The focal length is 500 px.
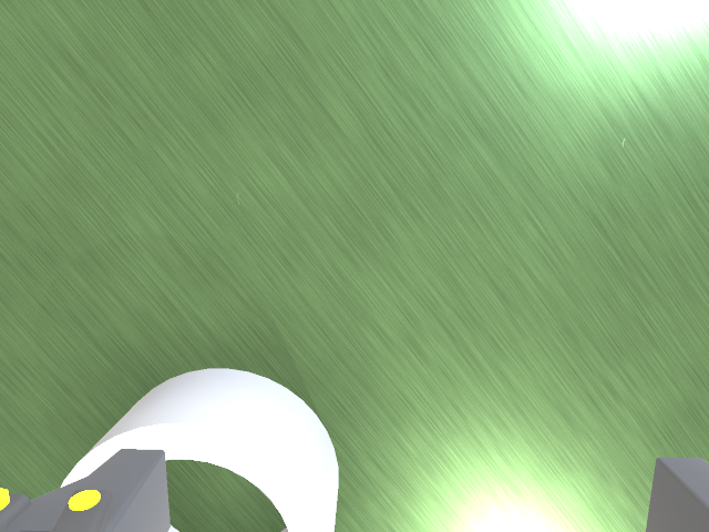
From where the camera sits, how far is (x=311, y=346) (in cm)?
21.7

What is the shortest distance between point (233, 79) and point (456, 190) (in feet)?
0.32

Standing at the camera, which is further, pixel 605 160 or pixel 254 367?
pixel 254 367

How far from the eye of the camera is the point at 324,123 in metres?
0.20

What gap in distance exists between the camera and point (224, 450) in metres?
0.17

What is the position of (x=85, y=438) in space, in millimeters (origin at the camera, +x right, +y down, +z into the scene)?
(-122, 78, 228)

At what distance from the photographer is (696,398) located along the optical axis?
0.710ft

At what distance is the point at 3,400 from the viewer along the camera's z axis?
225 mm

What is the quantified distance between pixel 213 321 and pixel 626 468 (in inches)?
7.62

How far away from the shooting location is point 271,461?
0.572 feet

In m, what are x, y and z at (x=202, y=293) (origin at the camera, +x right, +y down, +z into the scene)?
(-0.065, 0.012, 0.213)

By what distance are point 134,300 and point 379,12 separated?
15.4 centimetres

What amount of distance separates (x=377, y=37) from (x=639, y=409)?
19.1cm

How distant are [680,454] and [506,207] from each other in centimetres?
13.6

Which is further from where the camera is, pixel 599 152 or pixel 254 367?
pixel 254 367

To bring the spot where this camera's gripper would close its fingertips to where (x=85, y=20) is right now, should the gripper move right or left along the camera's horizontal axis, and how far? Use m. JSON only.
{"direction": "left", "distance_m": 0.114}

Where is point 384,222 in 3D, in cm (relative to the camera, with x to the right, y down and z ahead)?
(1.2, -1.8, 20.6)

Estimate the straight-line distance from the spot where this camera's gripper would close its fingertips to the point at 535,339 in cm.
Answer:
13.1

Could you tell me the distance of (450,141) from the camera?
0.652 feet

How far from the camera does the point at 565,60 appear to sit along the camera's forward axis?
0.630 feet

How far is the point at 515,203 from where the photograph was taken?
203mm

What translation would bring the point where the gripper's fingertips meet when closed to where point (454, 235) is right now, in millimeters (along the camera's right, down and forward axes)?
(30, -59, 104)

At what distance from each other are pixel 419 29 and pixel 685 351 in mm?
172
